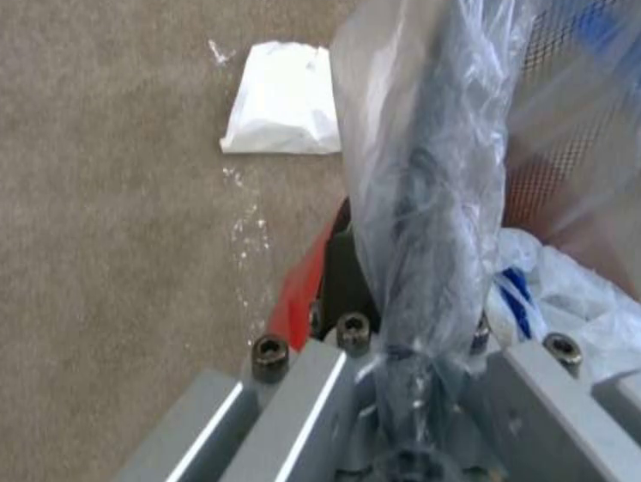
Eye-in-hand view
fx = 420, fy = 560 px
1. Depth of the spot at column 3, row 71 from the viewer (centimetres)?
48.1 centimetres
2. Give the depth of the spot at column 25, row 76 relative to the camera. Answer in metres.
0.486 metres
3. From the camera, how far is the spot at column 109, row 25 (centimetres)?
52.4 centimetres
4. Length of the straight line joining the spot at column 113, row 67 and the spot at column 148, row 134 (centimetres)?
7.7 centimetres
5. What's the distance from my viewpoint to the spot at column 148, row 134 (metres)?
0.504 metres
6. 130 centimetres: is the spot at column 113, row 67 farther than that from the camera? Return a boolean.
false
